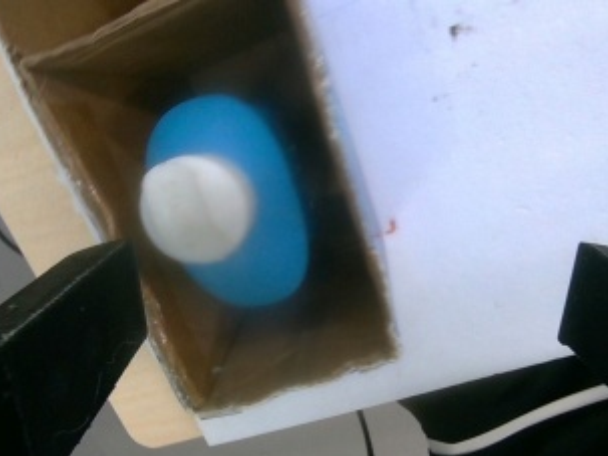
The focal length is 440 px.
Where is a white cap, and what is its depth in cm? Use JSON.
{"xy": [199, 199], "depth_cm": 12.5}
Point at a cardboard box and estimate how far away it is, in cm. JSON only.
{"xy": [113, 57], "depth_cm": 17.5}
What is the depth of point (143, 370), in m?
0.388
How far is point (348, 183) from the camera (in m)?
0.152
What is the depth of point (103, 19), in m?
0.213
